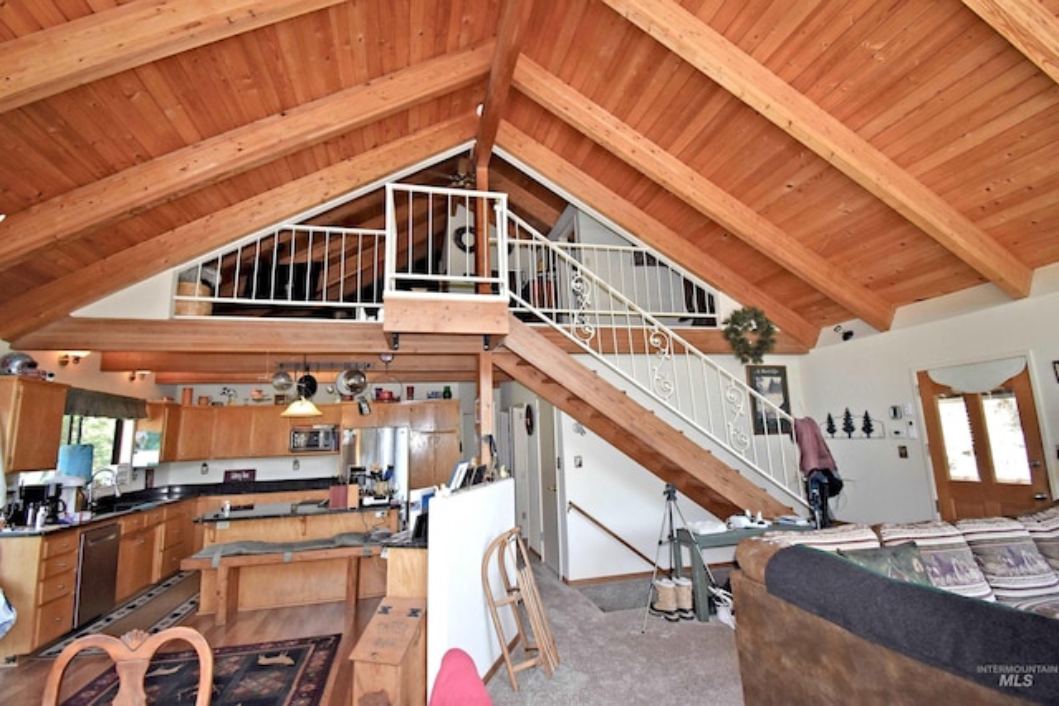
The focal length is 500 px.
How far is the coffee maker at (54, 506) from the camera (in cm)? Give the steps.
Endpoints: (56, 482), (55, 524)
Physical size ≈ 35.2 cm
Size in the image = √((56 − 55)² + (524 − 482)²) = 42 px
Distance = focal length × physical size ÷ size in the image = 500 × 35.2 ÷ 42 = 419.0 cm
